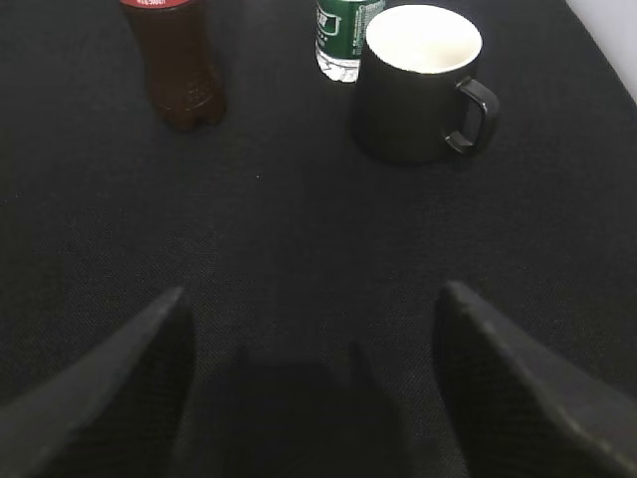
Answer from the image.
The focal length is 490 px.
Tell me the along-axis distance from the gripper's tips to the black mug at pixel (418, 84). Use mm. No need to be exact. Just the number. 244
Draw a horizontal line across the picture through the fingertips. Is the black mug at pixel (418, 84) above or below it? above
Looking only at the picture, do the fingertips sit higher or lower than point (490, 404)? higher
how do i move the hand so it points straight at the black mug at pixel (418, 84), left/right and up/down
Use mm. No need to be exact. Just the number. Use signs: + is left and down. -75, -19
